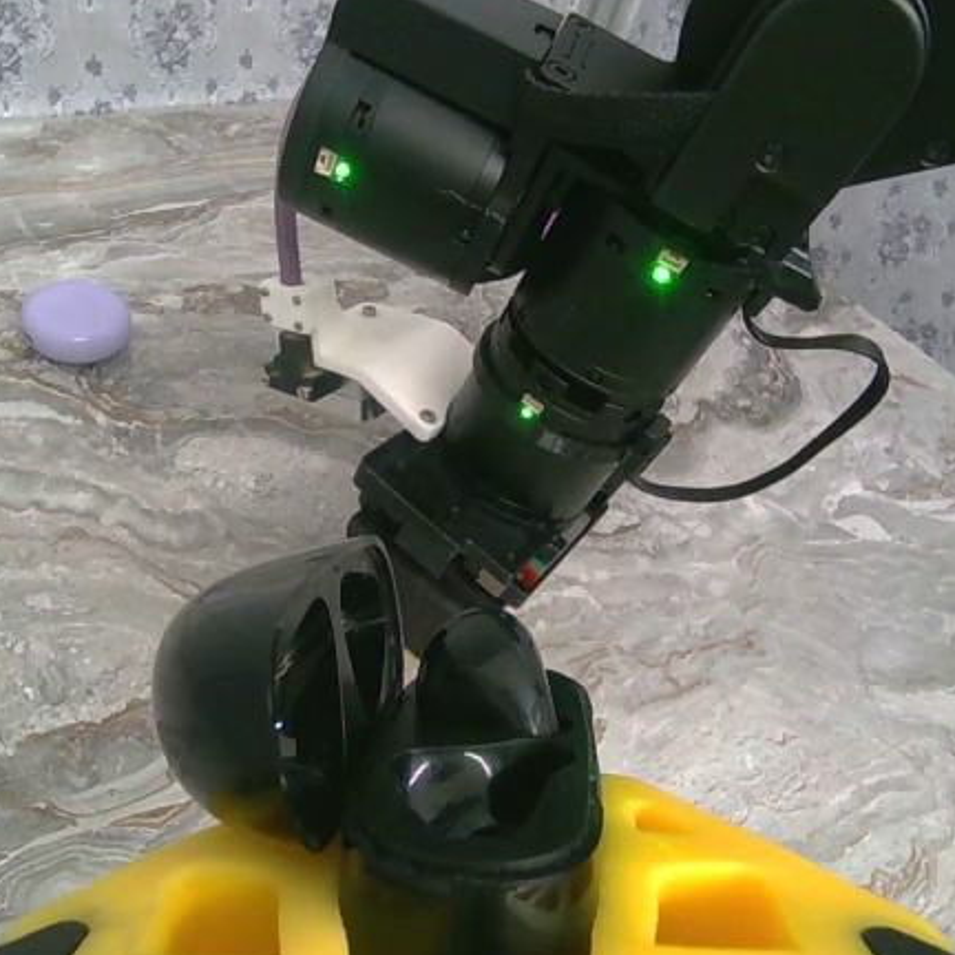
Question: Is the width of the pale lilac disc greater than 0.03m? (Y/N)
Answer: Y

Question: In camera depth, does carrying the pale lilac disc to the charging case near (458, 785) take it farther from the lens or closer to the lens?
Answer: closer

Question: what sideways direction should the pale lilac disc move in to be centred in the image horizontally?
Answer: right

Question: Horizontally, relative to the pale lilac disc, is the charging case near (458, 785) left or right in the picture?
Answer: right

